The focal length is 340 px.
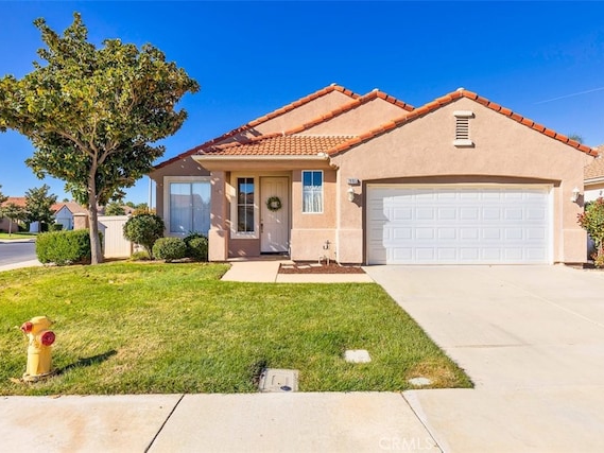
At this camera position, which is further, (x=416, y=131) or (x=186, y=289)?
(x=416, y=131)

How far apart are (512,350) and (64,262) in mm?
13738

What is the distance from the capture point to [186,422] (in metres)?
3.04

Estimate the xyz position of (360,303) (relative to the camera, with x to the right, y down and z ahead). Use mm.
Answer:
(1117, 1485, 6592)

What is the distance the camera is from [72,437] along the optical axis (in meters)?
2.85

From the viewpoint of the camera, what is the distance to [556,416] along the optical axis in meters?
3.18

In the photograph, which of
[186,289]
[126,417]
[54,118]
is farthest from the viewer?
[54,118]

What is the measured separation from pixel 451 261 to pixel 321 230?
4.30 meters

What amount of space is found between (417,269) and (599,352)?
18.5ft

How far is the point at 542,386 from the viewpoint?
3717 millimetres

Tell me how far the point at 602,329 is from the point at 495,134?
282 inches

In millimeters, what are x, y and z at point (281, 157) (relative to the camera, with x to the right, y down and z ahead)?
(-645, -2201, 10968)

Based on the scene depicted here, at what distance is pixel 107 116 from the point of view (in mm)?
10544

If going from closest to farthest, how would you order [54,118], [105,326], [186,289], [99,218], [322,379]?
[322,379] < [105,326] < [186,289] < [54,118] < [99,218]

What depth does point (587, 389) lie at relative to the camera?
12.0ft

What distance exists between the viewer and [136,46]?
1124cm

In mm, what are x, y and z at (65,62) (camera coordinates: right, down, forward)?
(-7901, -5491, 11463)

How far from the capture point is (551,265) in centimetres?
1096

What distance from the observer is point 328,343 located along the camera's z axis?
4716mm

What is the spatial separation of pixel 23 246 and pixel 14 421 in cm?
2699

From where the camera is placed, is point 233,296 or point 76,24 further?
point 76,24

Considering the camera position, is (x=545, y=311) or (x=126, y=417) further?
(x=545, y=311)

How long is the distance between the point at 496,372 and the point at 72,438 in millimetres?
4330
